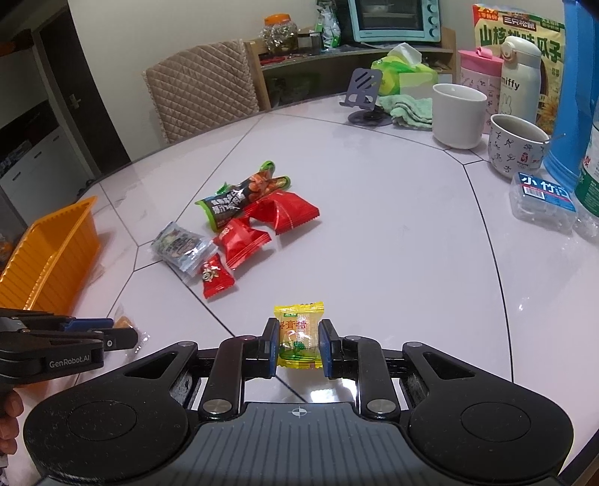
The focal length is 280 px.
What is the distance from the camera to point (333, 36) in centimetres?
94.4

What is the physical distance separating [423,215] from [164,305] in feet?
0.92

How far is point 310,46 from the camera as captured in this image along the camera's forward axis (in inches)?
34.16

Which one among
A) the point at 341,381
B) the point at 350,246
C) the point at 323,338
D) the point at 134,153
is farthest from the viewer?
the point at 134,153

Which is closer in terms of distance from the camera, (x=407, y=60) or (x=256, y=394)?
(x=256, y=394)

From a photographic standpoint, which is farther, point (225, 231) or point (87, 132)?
point (87, 132)

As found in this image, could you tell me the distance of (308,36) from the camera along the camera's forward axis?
797 millimetres

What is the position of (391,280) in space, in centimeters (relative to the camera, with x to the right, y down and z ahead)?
(7.7, 1.9, 22.6)

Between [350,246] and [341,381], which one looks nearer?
[341,381]

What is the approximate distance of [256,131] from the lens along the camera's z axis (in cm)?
49.3

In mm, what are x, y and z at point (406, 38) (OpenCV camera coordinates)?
(468, -966, 876)

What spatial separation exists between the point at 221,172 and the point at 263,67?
68.2 cm

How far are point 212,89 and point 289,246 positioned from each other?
102.6 centimetres

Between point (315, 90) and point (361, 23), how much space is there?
18.51 inches

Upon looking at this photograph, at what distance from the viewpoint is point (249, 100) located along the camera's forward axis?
3.352ft

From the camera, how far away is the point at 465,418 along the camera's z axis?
4.7 centimetres

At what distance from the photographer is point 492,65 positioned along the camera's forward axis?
28.0 cm

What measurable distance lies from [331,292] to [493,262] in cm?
15.7

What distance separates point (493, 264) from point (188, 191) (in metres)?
0.40

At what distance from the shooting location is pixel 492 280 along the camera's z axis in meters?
0.20

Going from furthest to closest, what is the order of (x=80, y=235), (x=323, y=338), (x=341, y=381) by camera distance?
(x=80, y=235)
(x=341, y=381)
(x=323, y=338)

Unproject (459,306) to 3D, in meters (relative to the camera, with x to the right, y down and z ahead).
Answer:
(0.128, 0.039, 0.196)

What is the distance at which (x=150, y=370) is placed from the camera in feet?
0.24
